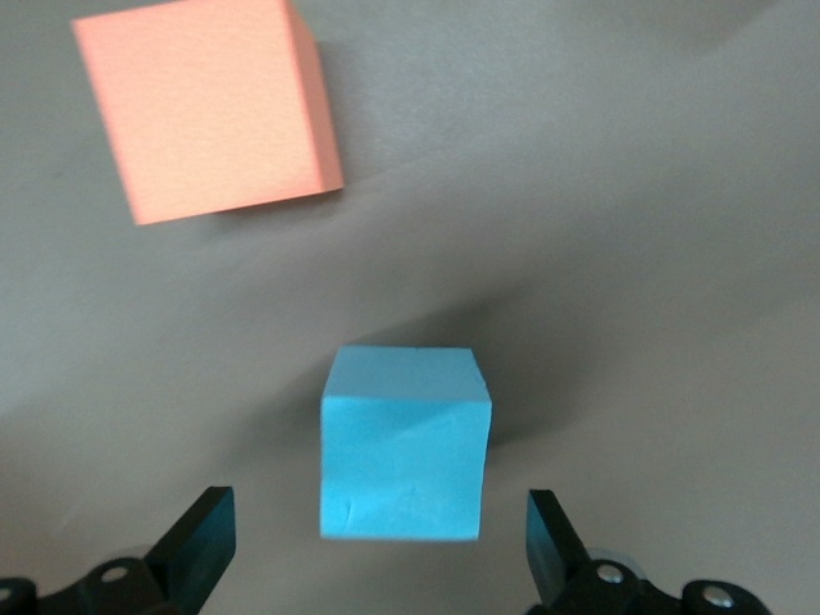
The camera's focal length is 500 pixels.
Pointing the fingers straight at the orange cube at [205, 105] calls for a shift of 0.05 metres left and 0.12 metres up.
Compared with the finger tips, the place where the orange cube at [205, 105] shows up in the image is higher.
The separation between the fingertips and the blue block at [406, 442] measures 0.02 metres.
